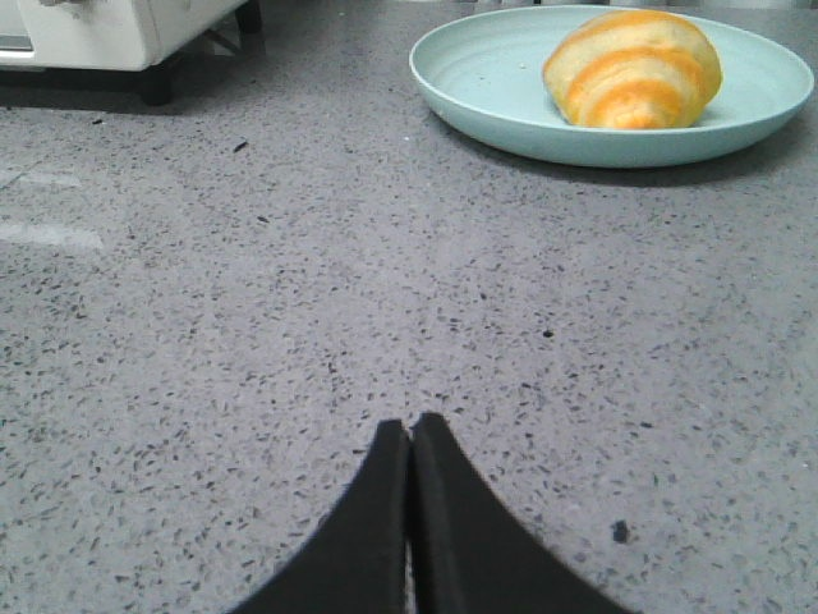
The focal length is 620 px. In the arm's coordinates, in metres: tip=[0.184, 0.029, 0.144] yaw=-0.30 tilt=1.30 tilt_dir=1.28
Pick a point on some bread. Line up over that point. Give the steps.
Bread: at (633, 67)
Going straight down, the gripper lands at: (424, 577)
Gap right in the picture ≈ 0.103 m
Gap up in the picture ≈ 0.212 m
Picture right, in the arm's axes = (cos(yaw), sin(yaw)) = (cos(-0.30), sin(-0.30)) = (0.955, -0.296)
Picture up, in the arm's axes = (-sin(yaw), cos(yaw)) = (0.296, 0.955)
Move = gap right * picture right + gap up * picture up = 0.103 * (0.955, -0.296) + 0.212 * (0.296, 0.955) = (0.161, 0.172) m
Goal = tip + move = (0.184, 0.029) + (0.161, 0.172) = (0.345, 0.201) m
Length of the move = sqrt(0.161^2 + 0.172^2) = 0.236 m
Already lined up (within 0.02 m)? 0.236 >= 0.02, so no
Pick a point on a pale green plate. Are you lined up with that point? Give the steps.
Pale green plate: at (497, 70)
Going straight down, the gripper lands at: (424, 577)
Gap right in the picture ≈ 0.057 m
Gap up in the picture ≈ 0.317 m
Picture right, in the arm's axes = (cos(yaw), sin(yaw)) = (cos(-0.30), sin(-0.30)) = (0.955, -0.296)
Picture up, in the arm's axes = (-sin(yaw), cos(yaw)) = (0.296, 0.955)
Move = gap right * picture right + gap up * picture up = 0.057 * (0.955, -0.296) + 0.317 * (0.296, 0.955) = (0.148, 0.286) m
Goal = tip + move = (0.184, 0.029) + (0.148, 0.286) = (0.332, 0.315) m
Length of the move = sqrt(0.148^2 + 0.286^2) = 0.322 m
Lined up (within 0.02 m)? 0.322 >= 0.02, so no
